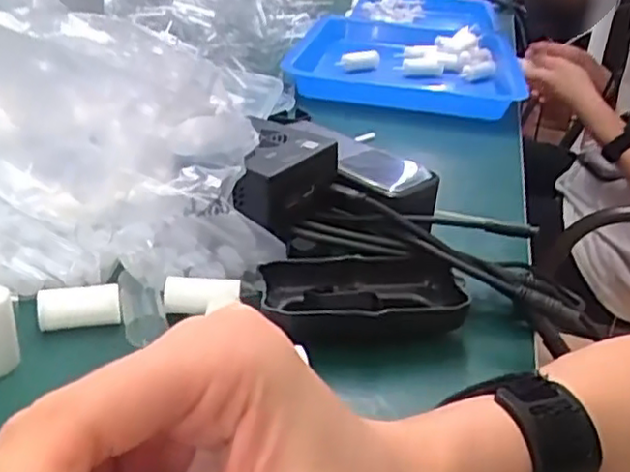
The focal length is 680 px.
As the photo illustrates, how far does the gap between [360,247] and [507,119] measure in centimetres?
38.5

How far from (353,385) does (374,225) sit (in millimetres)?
104

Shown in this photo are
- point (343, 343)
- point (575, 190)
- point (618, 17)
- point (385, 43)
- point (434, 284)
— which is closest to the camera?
point (343, 343)

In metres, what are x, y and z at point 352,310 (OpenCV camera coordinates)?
(0.019, 0.038, 0.341)

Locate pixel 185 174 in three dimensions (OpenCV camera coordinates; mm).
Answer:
(-61, -29, 321)

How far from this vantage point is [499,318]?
39.8 cm

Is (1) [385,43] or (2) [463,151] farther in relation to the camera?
(1) [385,43]

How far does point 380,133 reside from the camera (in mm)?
637

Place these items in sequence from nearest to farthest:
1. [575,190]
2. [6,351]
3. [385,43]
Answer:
[6,351]
[385,43]
[575,190]

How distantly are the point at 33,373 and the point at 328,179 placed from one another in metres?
0.198

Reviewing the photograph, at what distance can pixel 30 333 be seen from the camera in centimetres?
34.6

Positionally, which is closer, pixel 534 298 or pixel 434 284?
pixel 534 298

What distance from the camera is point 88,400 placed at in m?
0.126

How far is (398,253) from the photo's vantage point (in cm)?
39.3

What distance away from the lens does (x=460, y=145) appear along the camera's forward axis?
0.639 meters

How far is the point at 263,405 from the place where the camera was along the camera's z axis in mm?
145

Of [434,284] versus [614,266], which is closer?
[434,284]

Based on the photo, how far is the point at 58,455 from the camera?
120 mm

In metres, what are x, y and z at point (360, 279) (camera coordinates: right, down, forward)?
(0.026, 0.025, 0.388)

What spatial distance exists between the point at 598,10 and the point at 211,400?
1.540 metres

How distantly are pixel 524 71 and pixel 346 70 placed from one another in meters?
0.300

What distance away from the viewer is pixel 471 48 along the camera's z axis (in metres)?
0.889

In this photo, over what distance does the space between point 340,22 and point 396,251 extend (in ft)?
2.149
